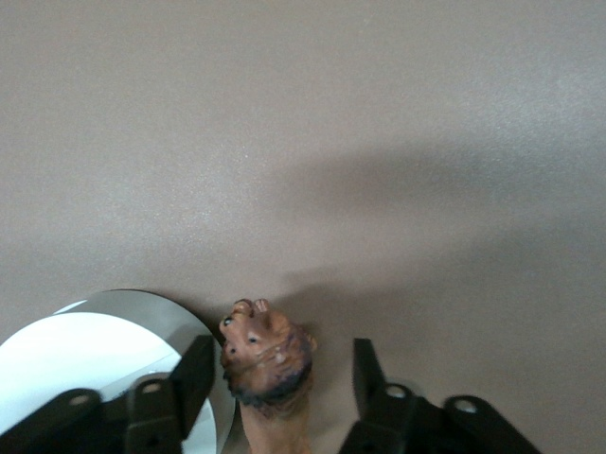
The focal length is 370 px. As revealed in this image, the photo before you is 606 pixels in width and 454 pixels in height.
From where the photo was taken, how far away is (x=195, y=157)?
18.8 centimetres

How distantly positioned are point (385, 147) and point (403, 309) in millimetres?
84

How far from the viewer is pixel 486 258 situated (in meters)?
0.187

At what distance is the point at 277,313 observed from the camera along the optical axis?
0.474 feet

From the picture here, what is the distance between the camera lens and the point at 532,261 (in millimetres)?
186

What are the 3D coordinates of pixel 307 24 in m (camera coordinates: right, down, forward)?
(0.001, -0.102, 0.179)

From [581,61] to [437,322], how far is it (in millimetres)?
145

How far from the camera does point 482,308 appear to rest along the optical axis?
0.623 ft

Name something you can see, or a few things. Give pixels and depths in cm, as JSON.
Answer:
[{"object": "lion statue", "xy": [269, 359], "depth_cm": 13.1}]

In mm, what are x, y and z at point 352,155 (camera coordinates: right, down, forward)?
(23, -38, 185)

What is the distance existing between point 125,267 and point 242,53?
0.127 meters

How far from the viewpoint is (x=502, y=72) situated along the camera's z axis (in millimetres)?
177

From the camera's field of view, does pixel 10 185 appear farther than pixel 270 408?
Yes

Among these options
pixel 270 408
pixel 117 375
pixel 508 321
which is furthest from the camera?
pixel 508 321

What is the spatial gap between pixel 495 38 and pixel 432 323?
145 mm

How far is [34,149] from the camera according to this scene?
0.626 ft

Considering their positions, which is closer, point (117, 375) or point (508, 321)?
point (117, 375)

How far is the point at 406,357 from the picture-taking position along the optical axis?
19.4cm
